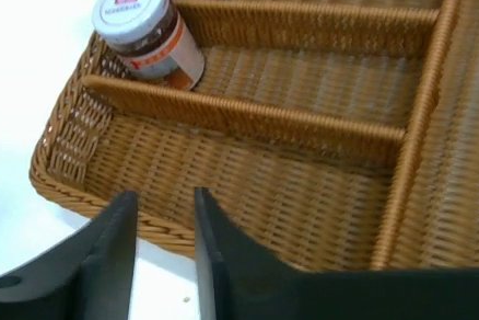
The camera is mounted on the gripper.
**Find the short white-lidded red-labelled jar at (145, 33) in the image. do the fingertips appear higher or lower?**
The fingertips are lower in the image.

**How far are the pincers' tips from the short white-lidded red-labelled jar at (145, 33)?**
Distance is 7.6 in.

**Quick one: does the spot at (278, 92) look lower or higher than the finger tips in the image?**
The spot at (278, 92) is higher in the image.

